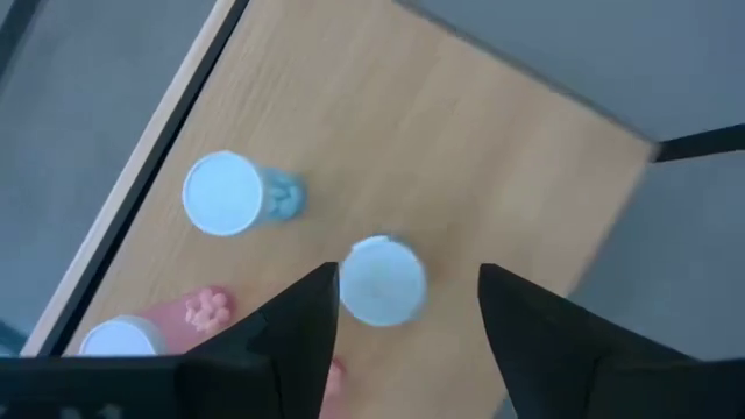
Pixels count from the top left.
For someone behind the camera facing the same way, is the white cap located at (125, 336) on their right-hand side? no
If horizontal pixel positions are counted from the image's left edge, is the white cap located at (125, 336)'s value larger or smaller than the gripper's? smaller
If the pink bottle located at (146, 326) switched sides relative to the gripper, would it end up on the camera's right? yes
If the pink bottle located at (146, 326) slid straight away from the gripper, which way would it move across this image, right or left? left
